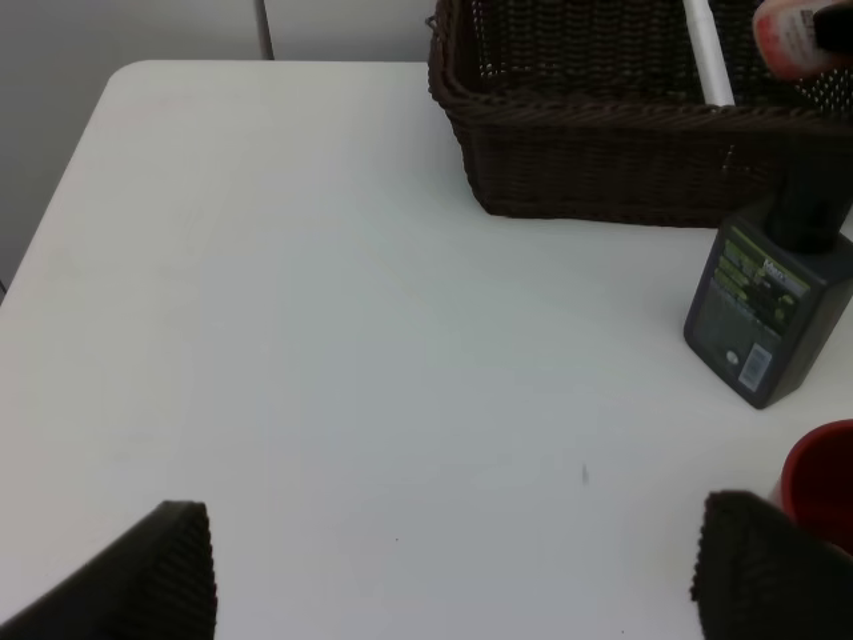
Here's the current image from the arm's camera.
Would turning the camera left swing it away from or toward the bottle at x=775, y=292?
away from
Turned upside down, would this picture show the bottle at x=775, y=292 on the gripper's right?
no
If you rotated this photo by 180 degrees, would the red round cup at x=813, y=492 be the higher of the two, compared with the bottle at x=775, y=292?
yes
